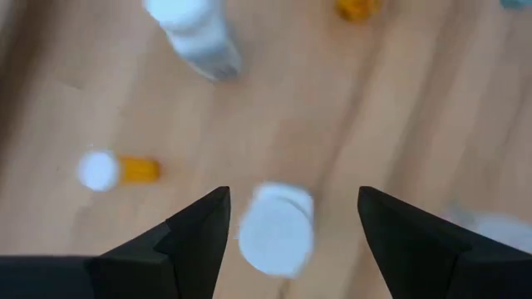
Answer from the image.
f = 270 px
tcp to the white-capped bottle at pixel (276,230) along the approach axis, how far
Something like 0.8 inches.
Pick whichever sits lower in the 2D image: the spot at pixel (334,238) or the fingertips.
In the 2D image, the spot at pixel (334,238) appears lower than the fingertips.
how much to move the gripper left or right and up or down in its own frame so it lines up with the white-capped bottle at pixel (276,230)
The gripper should go 0.2 inches left and 1.2 inches down.
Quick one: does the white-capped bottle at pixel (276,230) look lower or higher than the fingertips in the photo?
In the photo, the white-capped bottle at pixel (276,230) appears lower than the fingertips.
